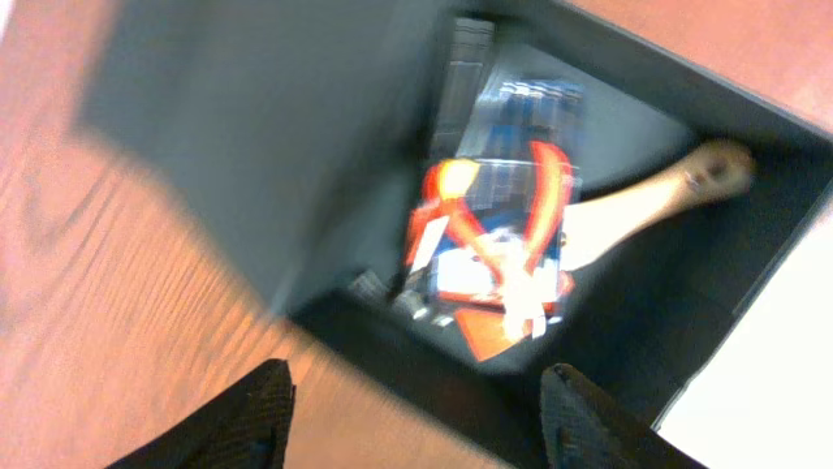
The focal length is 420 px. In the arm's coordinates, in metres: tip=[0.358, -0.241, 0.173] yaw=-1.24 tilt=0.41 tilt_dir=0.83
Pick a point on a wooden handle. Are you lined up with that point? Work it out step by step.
Wooden handle: pixel (707, 177)
Where the gripper would land: (471, 268)
Offset right in the image ≈ 0.123 m
Offset up in the image ≈ 0.053 m
Image right, in the arm's axes = (cos(yaw), sin(yaw)) = (cos(-1.24), sin(-1.24)) = (0.325, -0.946)
Image up, in the arm's axes = (-sin(yaw), cos(yaw)) = (0.946, 0.325)
Move = offset right · image right + offset up · image up = 0.123 · (0.325, -0.946) + 0.053 · (0.946, 0.325) = (0.090, -0.099) m
New position = tip + move = (0.358, -0.241) + (0.090, -0.099) = (0.448, -0.340) m
Distance to move = √(0.090² + (-0.099)²) = 0.134 m
Lined up (within 0.02 m)? 0.134 ≥ 0.02, so no
